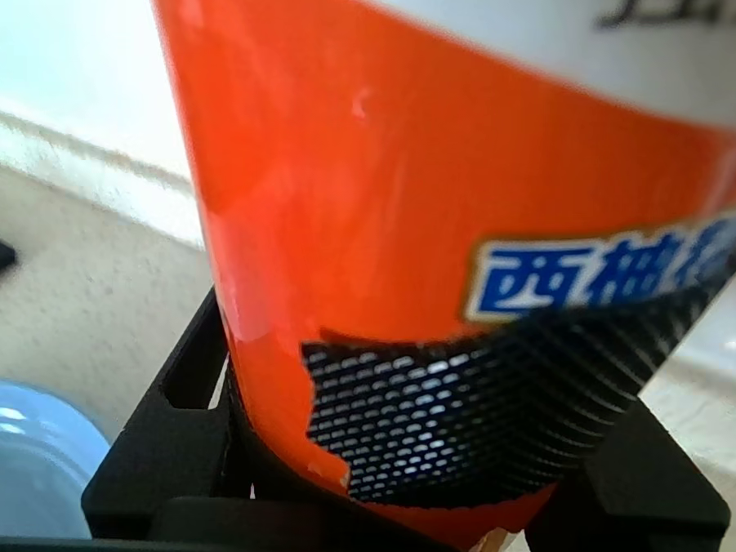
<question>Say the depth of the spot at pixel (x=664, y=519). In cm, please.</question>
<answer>7.2</answer>
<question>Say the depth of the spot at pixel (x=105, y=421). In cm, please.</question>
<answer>24.5</answer>
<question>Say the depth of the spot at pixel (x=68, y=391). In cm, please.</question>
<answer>25.5</answer>
